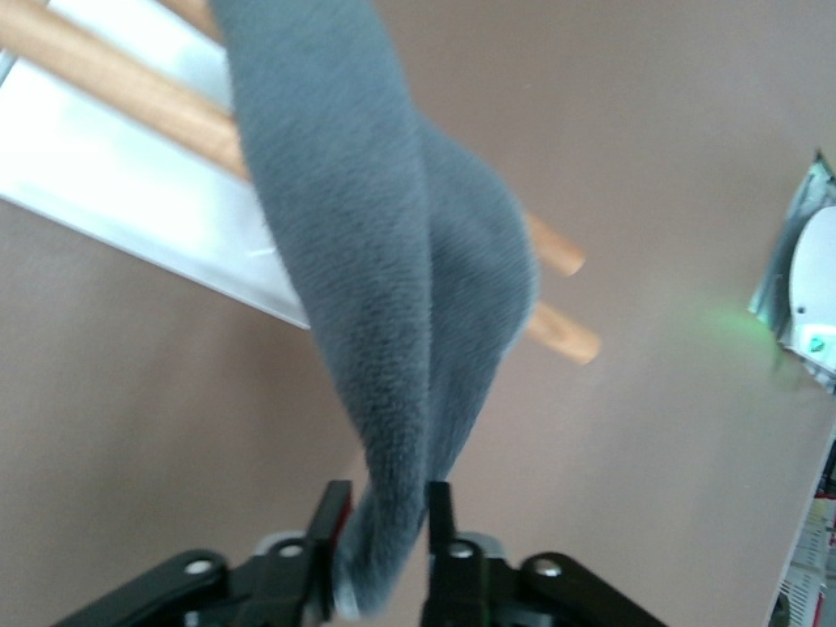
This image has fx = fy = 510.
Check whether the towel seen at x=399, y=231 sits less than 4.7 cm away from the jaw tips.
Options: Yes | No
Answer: No
